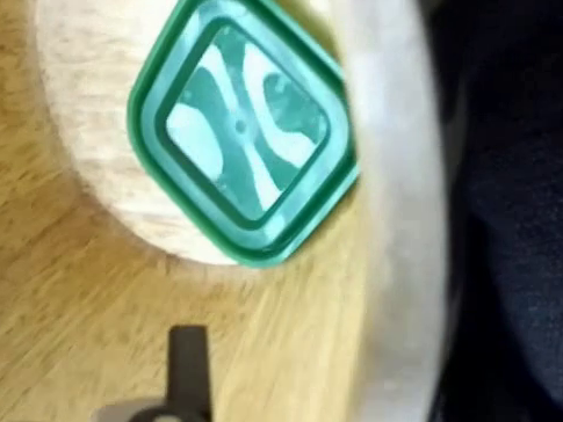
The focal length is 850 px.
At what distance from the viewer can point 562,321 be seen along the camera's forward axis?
327mm

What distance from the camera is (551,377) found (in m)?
0.336

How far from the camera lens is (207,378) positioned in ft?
0.458

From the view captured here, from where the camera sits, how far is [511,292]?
13.26 inches

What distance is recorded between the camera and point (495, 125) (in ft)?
1.058
